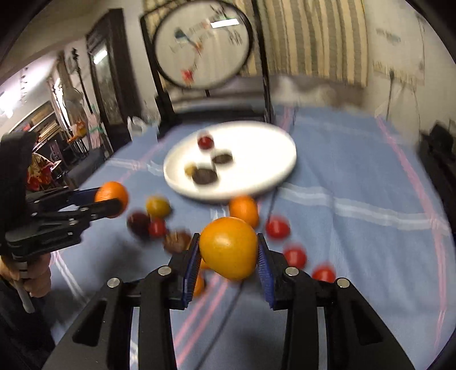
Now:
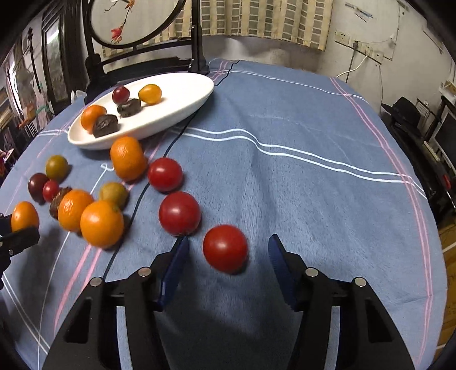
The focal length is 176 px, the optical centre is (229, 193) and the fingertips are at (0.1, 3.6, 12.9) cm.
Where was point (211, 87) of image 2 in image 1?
[295, 149]
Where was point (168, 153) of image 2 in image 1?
[273, 210]
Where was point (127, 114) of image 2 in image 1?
[221, 167]
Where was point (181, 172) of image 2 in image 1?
[289, 228]
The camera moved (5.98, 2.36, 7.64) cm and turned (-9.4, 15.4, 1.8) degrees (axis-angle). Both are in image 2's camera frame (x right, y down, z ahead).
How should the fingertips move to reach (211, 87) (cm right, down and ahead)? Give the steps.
Same point in image 1: (295, 149)
Lens distortion: too large to triangulate
Estimated depth ≈ 22.1 cm
Right of the camera ≈ -2.6 cm
Down from the camera ≈ -15.5 cm
Offset = (right, down, depth) - fingertips = (-2.6, -15.5, 22.1) - (0.1, 3.6, 12.9) = (-2.7, -19.1, 9.2) cm
Between the fingers? no
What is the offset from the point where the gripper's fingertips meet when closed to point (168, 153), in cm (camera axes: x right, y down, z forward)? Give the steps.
Same point in image 1: (273, 210)
Lens distortion: small
Corrected for the turn = (273, 210) rotated by (9.4, -15.4, -1.8) degrees = (225, 180)
Parallax in x = 225 - 168 = 57 px
Pixels from centre = 225 - 229 = -4 px
Depth = (focal length × move right - pixels from centre × move ahead) / parallax = (176 × 5.98 - (-4) × 7.64) / 57 = (1052.48 - (-30.56)) / 57 = 1083.04 / 57 = 19.0 cm
Right of the camera ≈ -6.9 cm
Down from the camera ≈ -4.6 cm
Offset = (right, down, depth) - fingertips = (-6.9, -4.6, 19.0) - (0.1, 3.6, 12.9) = (-7.0, -8.2, 6.1) cm
Between the fingers? no
